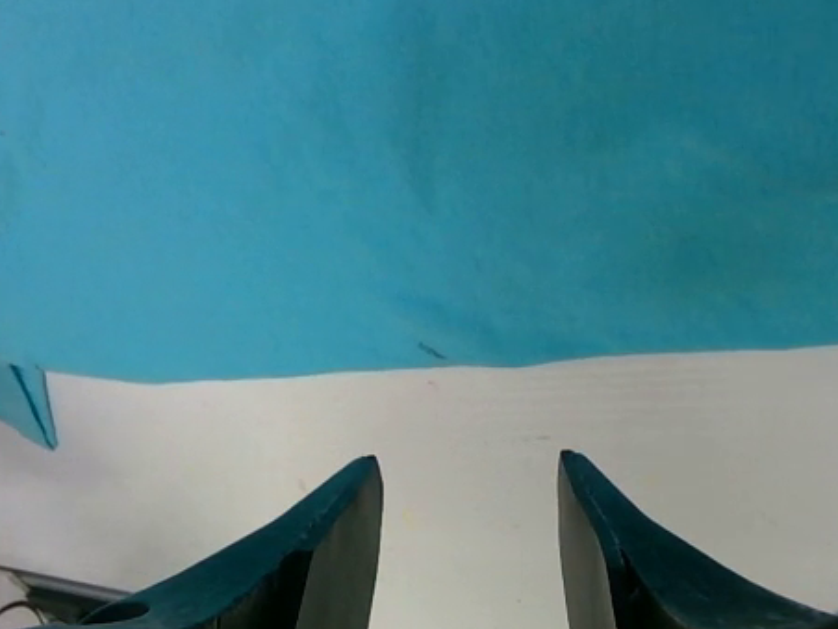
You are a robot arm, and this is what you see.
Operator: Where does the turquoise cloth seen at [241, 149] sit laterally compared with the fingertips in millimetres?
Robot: Left by 71 millimetres.
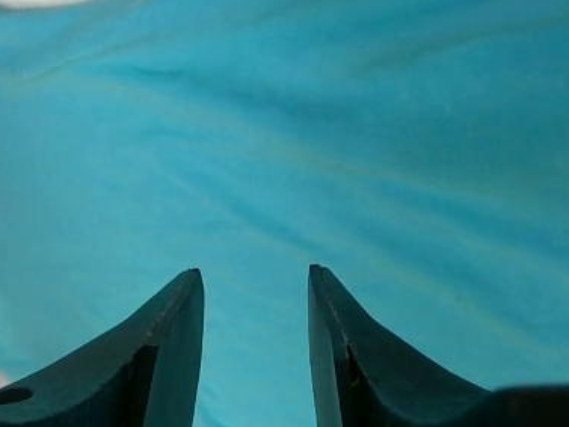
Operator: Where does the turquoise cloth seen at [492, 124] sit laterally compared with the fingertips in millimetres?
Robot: Right by 73 millimetres.
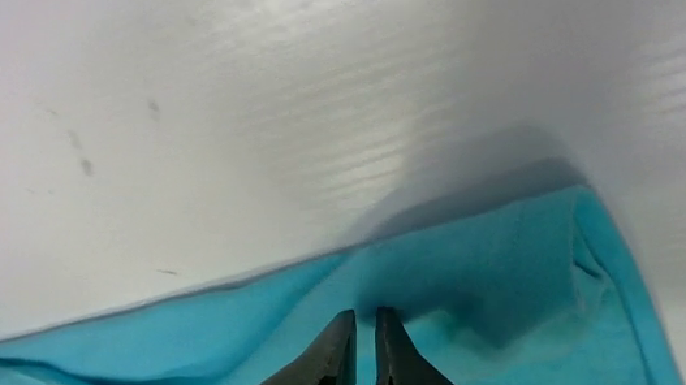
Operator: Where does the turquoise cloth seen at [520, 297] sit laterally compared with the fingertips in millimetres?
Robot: Right by 46 millimetres.
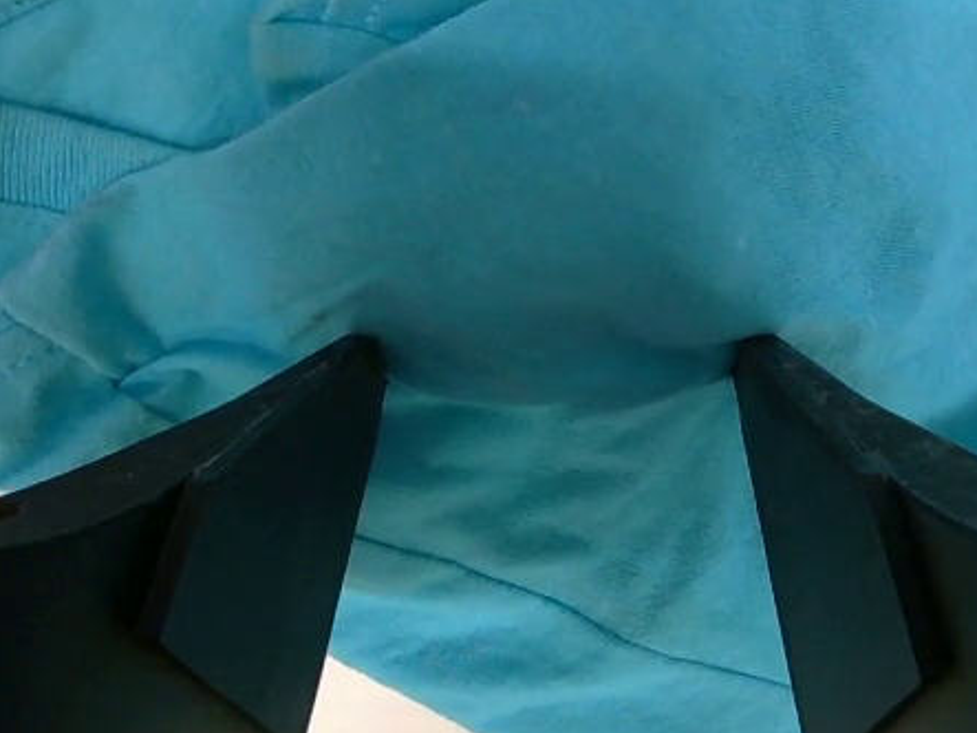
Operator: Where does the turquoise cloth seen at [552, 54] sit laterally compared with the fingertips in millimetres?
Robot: Right by 1 millimetre.
